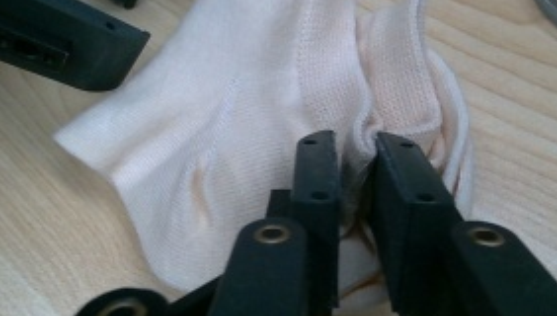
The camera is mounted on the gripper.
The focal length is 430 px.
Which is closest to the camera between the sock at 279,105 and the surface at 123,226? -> sock at 279,105
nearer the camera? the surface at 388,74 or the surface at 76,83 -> surface at 388,74
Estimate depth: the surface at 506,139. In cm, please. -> 12
